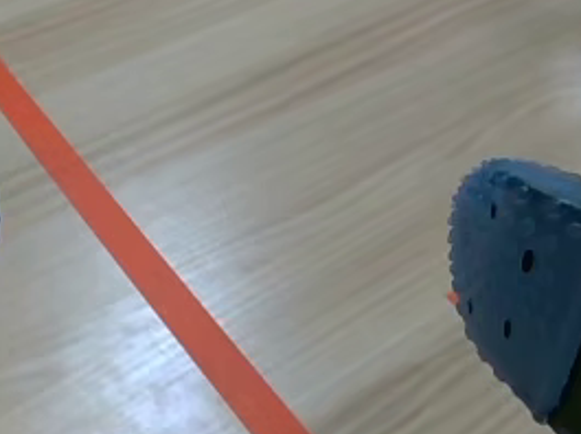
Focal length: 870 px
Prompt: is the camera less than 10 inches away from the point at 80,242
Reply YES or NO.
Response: NO

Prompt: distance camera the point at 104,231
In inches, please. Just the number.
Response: 16.6

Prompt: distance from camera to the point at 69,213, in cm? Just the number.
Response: 42.7

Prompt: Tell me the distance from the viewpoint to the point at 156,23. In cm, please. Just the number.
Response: 54.0

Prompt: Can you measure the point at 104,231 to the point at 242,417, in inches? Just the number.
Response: 4.7

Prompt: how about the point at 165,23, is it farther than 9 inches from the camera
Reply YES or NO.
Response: YES

